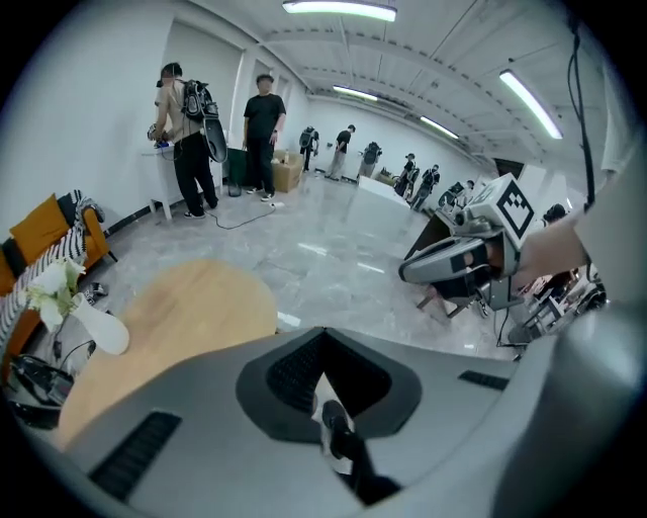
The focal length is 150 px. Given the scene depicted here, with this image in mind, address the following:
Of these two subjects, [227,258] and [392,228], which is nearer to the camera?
[227,258]

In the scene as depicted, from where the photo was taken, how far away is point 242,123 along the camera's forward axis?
2.185 meters

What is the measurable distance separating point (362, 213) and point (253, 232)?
142.2 cm

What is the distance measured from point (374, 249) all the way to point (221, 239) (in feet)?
5.610

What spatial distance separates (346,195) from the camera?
3444 mm

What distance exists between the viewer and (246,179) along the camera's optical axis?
2.344m

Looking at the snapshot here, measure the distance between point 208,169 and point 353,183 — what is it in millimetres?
4607

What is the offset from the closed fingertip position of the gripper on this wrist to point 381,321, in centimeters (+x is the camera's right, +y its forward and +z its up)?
(43.8, 95.8, -45.6)

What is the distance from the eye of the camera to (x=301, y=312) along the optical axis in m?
0.980

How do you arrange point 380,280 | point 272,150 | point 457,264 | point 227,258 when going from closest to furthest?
point 457,264 → point 227,258 → point 380,280 → point 272,150

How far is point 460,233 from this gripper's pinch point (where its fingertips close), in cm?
21.8

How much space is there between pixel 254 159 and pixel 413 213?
14.238 feet

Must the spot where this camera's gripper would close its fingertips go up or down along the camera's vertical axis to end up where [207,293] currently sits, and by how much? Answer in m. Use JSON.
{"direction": "down", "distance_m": 0.081}

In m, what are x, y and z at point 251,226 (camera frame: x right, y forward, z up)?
(-0.793, 1.577, 0.314)

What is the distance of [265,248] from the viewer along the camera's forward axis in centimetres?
136.5

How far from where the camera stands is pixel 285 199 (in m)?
2.367

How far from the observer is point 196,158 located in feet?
3.673

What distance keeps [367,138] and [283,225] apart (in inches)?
181.13

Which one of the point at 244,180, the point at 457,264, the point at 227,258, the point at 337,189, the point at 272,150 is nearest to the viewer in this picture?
the point at 457,264

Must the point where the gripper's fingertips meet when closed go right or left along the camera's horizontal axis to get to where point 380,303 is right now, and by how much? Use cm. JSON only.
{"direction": "right", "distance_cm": 47.6}

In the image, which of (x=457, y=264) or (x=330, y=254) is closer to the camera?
(x=457, y=264)

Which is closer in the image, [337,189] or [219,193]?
[219,193]

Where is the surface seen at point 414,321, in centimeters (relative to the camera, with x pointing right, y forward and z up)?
(78.7, 113.3, -57.3)

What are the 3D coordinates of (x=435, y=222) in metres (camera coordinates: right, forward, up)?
(1.230, 1.438, 0.357)

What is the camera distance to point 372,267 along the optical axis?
1559 mm

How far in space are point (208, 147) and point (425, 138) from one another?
5725 millimetres

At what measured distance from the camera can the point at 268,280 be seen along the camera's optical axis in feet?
3.614
